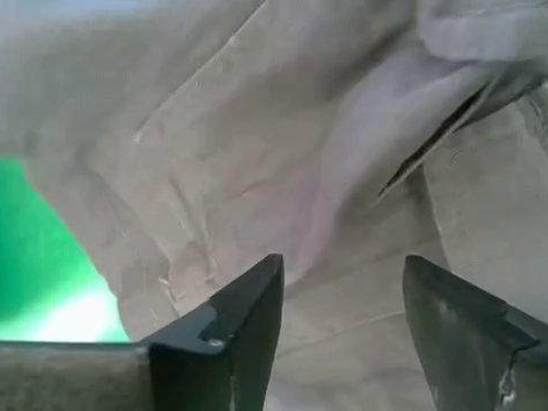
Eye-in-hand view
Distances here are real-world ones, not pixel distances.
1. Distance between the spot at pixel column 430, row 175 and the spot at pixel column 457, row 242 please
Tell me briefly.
~2.2 cm
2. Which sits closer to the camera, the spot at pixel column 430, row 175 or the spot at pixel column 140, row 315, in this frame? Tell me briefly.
The spot at pixel column 430, row 175 sits closer.
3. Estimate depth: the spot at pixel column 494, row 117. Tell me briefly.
Its depth is about 9.9 cm.
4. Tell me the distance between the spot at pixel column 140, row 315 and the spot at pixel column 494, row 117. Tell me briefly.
The distance is about 19.2 cm.
